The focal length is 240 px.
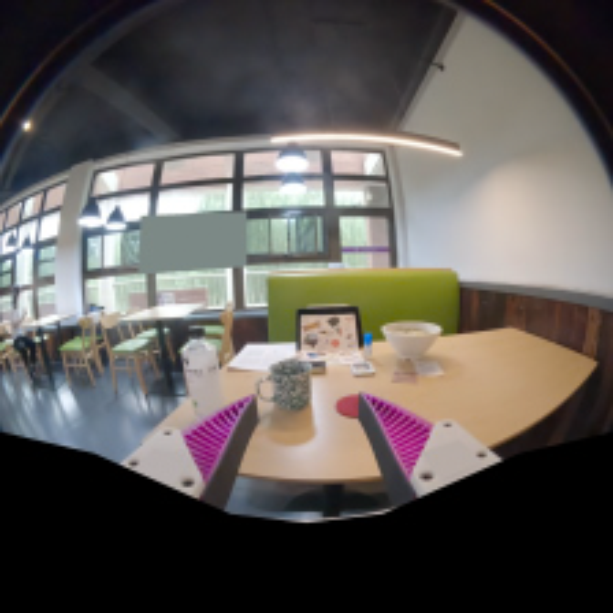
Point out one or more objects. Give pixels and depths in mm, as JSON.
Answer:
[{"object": "patterned mug", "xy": [288, 384], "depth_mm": 455}, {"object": "desk", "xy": [493, 370], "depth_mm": 513}, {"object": "white bowl", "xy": [411, 343], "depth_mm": 676}]

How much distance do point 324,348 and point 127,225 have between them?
11.125 ft

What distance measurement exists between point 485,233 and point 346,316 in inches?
55.35

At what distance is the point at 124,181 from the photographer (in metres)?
2.406

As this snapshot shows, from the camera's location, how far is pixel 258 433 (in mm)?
381

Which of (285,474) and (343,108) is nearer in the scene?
(285,474)

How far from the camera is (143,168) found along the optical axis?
2.473 metres

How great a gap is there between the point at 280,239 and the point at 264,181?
34.81 inches

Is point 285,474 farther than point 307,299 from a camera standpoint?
No

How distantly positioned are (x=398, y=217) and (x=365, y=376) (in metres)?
3.162

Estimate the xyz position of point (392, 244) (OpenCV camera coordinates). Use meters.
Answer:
(1.276, -0.907, 3.374)

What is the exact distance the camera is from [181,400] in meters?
1.907

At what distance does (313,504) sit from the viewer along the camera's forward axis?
86.4 cm

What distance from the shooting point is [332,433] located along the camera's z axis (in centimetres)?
37.8

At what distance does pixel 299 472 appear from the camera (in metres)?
0.282

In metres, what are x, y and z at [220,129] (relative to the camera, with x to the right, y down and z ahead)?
(-1.218, -2.434, 2.475)

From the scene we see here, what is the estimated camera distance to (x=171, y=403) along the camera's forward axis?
1.821 metres

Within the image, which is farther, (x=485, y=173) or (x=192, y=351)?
(x=485, y=173)
